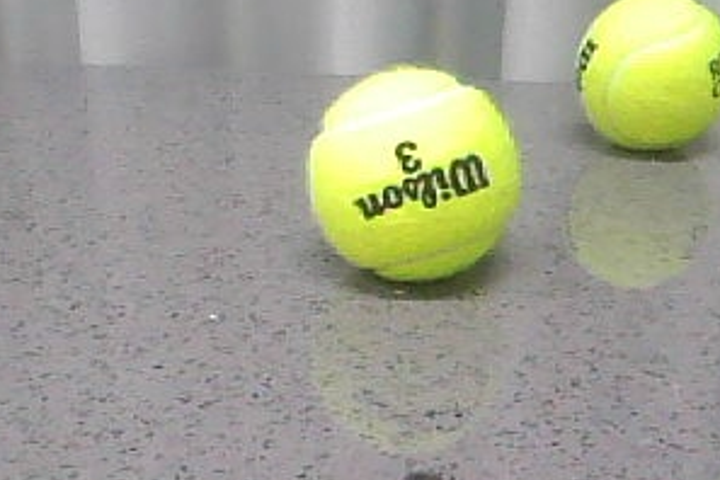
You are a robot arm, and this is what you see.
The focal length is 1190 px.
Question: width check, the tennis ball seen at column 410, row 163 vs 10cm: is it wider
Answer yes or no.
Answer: no

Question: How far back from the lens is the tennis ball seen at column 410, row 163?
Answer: 35.7cm

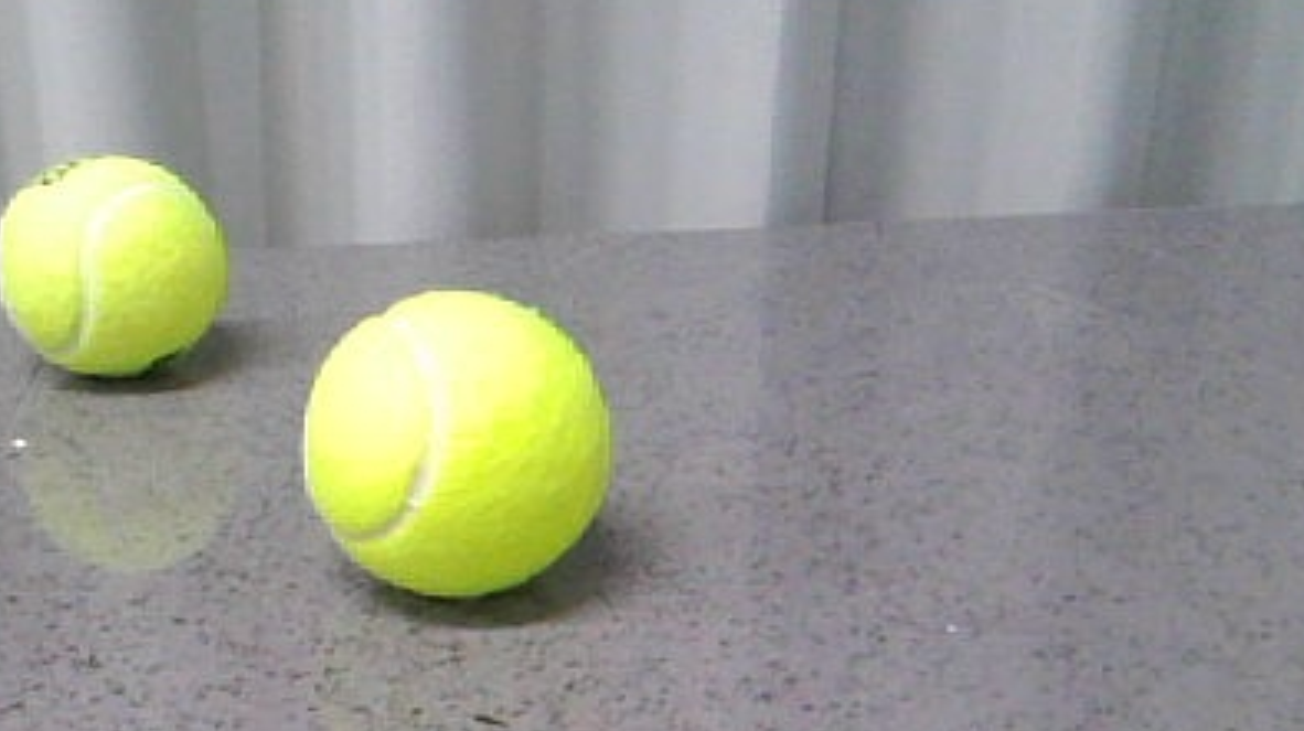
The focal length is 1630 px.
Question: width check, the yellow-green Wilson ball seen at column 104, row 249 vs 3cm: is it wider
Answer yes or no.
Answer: yes

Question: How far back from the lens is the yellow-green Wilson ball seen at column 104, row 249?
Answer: 45.8cm

